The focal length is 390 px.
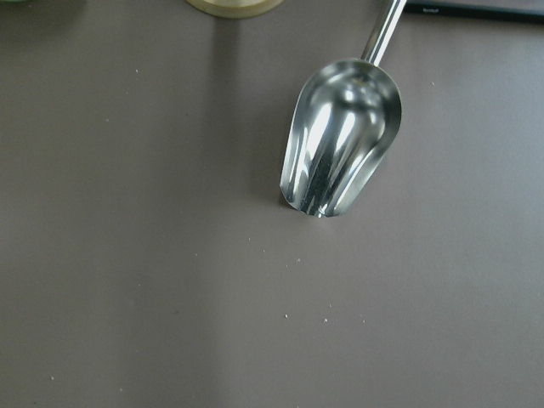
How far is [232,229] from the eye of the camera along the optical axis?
389 millimetres

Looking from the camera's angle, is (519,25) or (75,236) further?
(519,25)

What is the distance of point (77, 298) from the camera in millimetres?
377

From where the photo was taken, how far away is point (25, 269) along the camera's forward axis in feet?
1.23

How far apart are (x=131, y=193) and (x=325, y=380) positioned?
265 mm

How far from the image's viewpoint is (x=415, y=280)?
39.5 centimetres

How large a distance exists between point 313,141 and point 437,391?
27.6 centimetres

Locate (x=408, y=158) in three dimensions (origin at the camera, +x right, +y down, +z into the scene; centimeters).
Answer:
(13.8, -4.5, 40.1)

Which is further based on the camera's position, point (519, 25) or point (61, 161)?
point (519, 25)

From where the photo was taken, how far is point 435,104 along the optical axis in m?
0.41

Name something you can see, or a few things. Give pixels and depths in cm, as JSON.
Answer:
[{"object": "metal scoop", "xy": [340, 153], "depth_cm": 37.6}]

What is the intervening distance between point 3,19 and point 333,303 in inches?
17.00

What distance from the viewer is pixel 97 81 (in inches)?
15.34

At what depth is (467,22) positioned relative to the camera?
0.41 meters

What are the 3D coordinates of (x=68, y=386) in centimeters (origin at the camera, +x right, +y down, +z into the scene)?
(-19.5, 17.5, 37.2)

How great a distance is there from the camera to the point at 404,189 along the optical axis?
1.311ft

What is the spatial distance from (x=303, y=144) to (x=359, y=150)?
54mm
